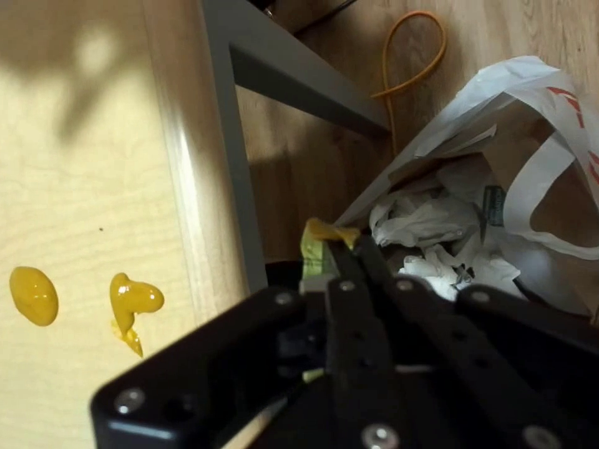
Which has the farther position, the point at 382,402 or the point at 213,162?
the point at 213,162

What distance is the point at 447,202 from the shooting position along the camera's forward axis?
55.4 cm

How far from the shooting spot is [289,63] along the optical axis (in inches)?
17.84

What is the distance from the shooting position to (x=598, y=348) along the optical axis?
0.345 feet

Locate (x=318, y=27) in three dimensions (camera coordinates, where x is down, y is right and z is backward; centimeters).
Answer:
(-44.1, 4.1, -103.1)

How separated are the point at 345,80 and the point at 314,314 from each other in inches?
23.86

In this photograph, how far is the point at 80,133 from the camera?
0.941ft

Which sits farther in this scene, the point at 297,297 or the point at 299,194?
the point at 299,194

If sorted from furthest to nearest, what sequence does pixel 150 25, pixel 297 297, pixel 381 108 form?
pixel 381 108, pixel 150 25, pixel 297 297

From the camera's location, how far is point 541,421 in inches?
2.94

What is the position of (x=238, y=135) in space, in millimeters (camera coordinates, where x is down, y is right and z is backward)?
(-60, -41, -306)

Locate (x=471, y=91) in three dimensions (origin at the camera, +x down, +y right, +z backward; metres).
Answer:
(-0.226, 0.289, -0.796)

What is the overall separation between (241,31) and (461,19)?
0.721 meters

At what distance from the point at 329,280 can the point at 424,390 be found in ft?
0.155

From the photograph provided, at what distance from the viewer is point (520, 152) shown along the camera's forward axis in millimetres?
450

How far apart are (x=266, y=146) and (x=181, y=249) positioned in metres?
0.849

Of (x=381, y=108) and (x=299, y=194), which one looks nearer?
(x=381, y=108)

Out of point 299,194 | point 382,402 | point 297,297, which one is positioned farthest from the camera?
point 299,194

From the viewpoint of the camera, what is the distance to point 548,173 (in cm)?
41.9

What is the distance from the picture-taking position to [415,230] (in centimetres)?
56.3

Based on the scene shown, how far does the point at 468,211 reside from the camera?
0.546 meters

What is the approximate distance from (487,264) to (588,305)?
0.113 meters

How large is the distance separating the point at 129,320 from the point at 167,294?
0.035 meters
